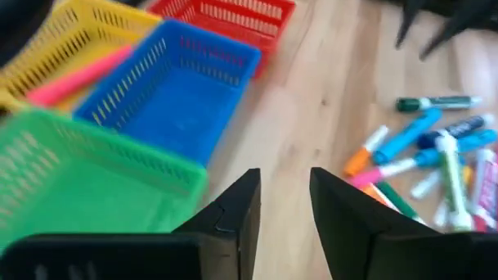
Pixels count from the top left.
Image-frame vertical shift to point the gripper at the green basket seen at (87, 182)	down
the green basket seen at (87, 182) side-to-side offset relative to the gripper (cm; use signs: + is left)	16.1
left or right from the jaws to the blue basket seen at (166, 99)	left
forward distance from the gripper tips along the approach axis to the blue basket seen at (166, 99) (cm)	19.0
fingertips to the green basket seen at (87, 182) along approach axis (cm)	10.1
